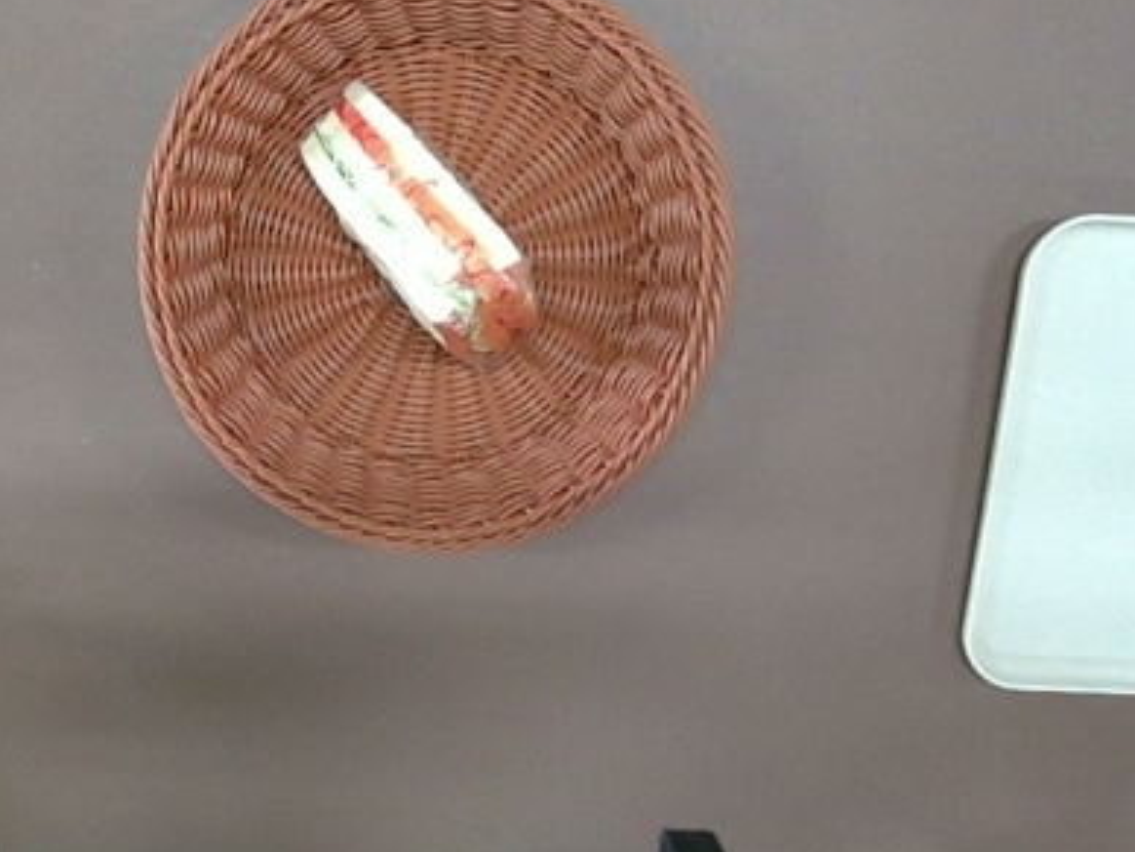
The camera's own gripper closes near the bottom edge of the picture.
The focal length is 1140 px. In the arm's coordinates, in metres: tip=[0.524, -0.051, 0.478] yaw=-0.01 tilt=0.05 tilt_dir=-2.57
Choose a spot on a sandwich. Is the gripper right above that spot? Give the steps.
Sandwich: pixel (416, 221)
Going straight down, the gripper lands at: (429, 412)
Gap right in the picture ≈ -0.002 m
Gap up in the picture ≈ 0.099 m
Picture right, in the arm's axes = (cos(yaw), sin(yaw)) = (cos(-0.01), sin(-0.01)) = (1.000, -0.010)
Picture up, in the arm's axes = (-sin(yaw), cos(yaw)) = (0.010, 1.000)
Move = gap right × picture right + gap up × picture up = -0.002 × (1.000, -0.010) + 0.099 × (0.010, 1.000) = (-0.001, 0.099) m
Goal = tip + move = (0.524, -0.051) + (-0.001, 0.099) = (0.523, 0.048) m
Length of the move = √((-0.001)² + 0.099²) = 0.099 m
Lined up (within 0.02 m)? 0.099 ≥ 0.02, so no
